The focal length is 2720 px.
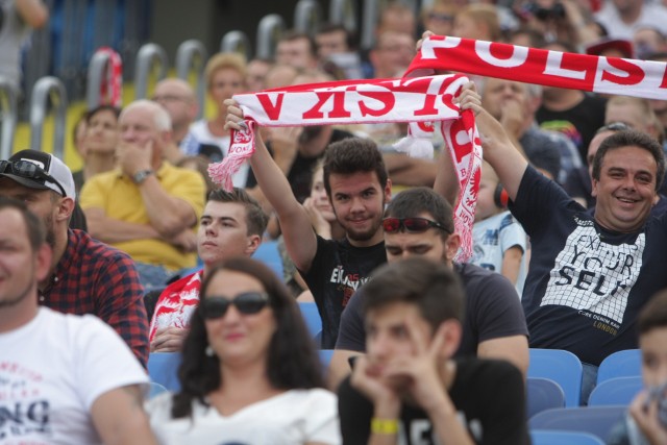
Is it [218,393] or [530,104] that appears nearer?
[218,393]

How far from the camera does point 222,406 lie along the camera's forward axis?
25.2ft

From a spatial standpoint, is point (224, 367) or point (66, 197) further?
point (66, 197)

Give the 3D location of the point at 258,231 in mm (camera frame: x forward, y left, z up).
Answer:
(12359, 339, -43)

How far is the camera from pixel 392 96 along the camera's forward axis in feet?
39.2

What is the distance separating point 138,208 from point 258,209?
3.62 m

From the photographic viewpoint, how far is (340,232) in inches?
553

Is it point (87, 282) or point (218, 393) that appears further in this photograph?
point (87, 282)

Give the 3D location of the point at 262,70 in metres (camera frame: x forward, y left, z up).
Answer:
(21.53, 0.57, 1.21)

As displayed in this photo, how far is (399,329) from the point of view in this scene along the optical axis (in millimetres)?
7223

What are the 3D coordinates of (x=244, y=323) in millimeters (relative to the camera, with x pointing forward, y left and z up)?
(7691, 252, -286)

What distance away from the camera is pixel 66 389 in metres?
7.78

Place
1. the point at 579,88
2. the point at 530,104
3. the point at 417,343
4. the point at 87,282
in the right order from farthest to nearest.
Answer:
the point at 530,104, the point at 579,88, the point at 87,282, the point at 417,343

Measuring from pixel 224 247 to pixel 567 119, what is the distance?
699 cm

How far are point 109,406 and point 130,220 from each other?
828 cm

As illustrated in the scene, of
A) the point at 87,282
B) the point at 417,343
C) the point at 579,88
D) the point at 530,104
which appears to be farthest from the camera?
the point at 530,104

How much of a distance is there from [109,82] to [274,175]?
8953mm

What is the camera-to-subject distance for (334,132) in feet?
55.4

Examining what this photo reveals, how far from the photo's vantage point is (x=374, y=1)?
1099 inches

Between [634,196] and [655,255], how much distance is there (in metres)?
0.32

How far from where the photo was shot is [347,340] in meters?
9.82

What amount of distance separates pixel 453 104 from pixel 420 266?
170 inches

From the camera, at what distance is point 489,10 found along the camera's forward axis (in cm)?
2134
